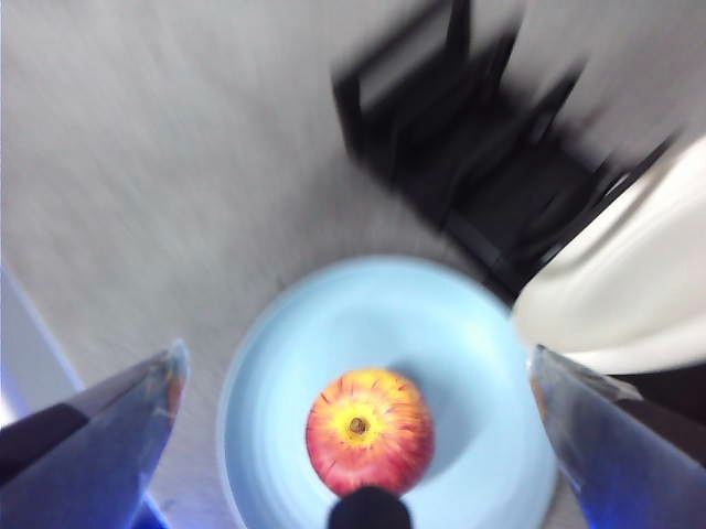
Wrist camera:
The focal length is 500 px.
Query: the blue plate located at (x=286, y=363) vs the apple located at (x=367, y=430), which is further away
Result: blue plate
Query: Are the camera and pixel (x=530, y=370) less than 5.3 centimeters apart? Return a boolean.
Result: False
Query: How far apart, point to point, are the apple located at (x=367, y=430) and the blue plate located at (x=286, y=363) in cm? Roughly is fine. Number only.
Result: 10
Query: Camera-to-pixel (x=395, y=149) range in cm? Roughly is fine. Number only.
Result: 33
